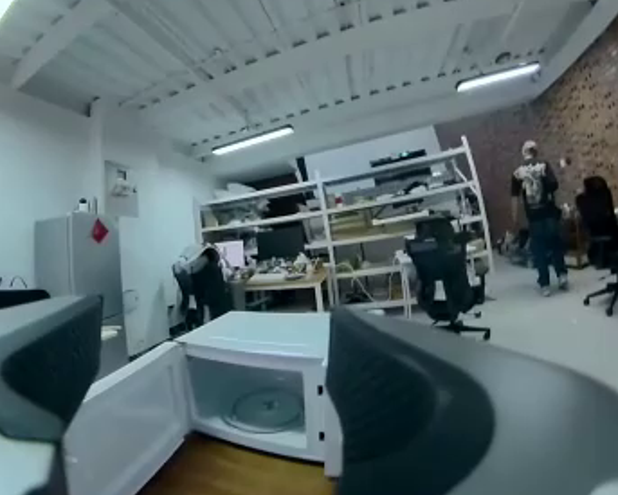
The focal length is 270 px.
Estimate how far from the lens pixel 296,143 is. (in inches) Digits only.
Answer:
162.9
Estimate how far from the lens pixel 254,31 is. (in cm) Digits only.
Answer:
200.8
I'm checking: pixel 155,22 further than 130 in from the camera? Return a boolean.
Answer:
False
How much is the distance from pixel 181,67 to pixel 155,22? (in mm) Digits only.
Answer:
635
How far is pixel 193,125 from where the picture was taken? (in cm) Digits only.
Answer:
335.0
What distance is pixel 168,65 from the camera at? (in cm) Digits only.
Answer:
205.9
